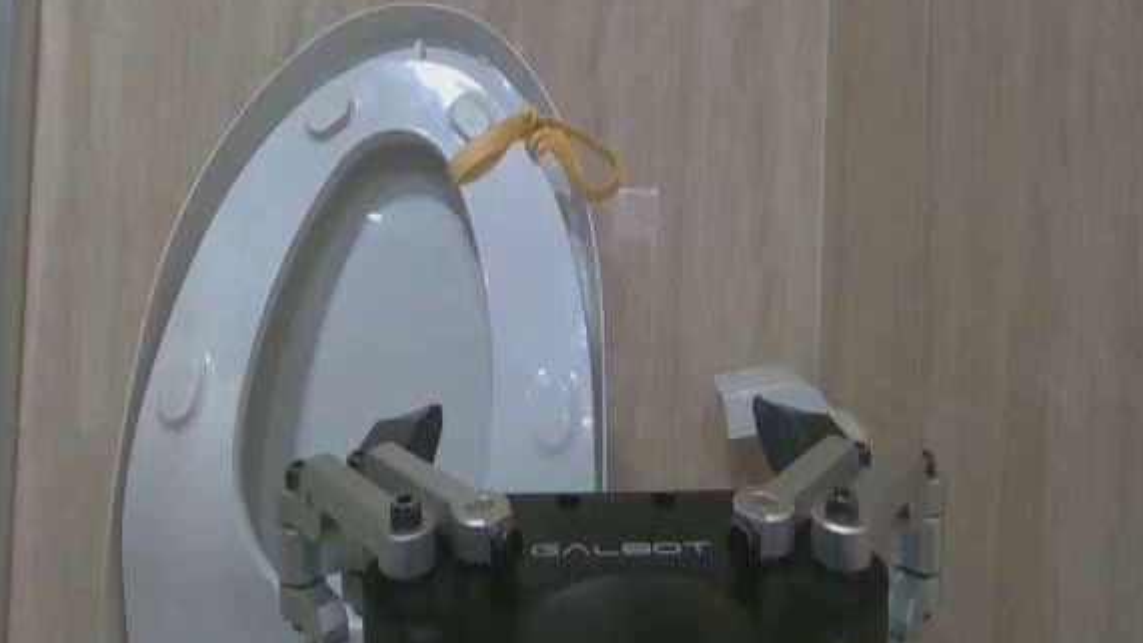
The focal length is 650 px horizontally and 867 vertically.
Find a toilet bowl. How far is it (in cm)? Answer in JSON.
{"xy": [341, 289], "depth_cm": 58.4}
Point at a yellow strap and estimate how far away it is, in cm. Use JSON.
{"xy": [545, 135], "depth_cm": 55.0}
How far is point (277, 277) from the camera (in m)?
0.536
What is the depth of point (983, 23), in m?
0.424
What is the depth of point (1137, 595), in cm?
28.1
